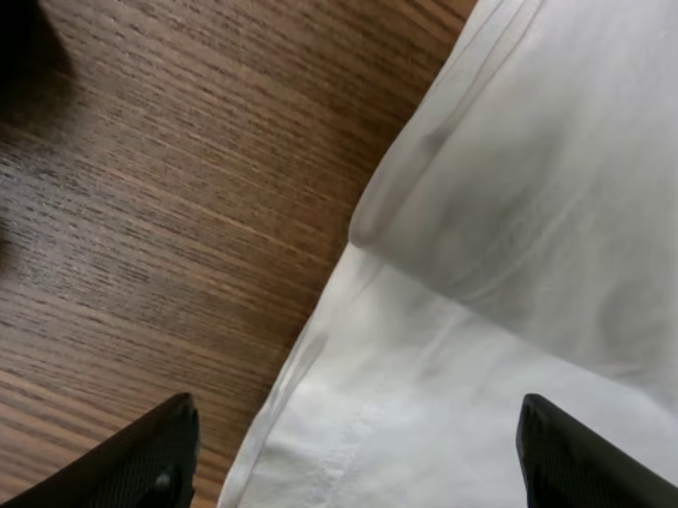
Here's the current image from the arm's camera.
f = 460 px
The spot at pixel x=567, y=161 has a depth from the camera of 10 cm.
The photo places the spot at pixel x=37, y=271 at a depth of 11 cm.
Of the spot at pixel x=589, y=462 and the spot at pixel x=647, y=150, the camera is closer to the spot at pixel x=589, y=462.
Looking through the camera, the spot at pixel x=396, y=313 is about 12 cm away.
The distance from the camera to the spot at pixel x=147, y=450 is 8 cm.
